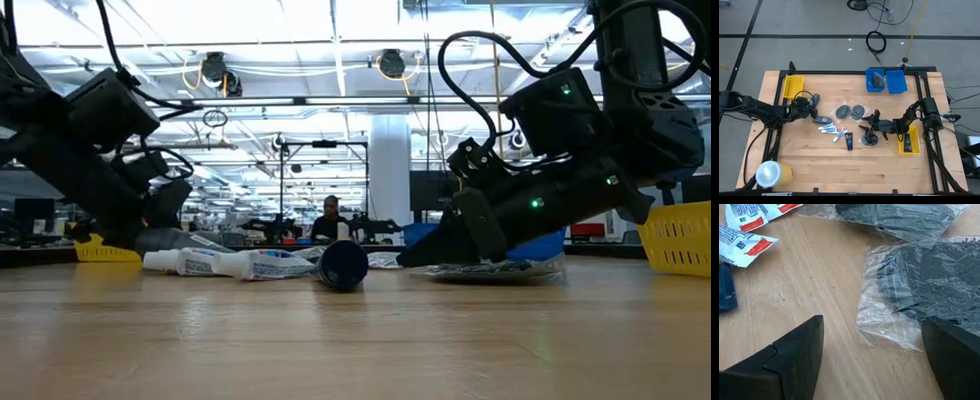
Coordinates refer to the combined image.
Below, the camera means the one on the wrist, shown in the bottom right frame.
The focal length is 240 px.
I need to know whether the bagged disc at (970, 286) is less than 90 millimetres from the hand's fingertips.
Yes
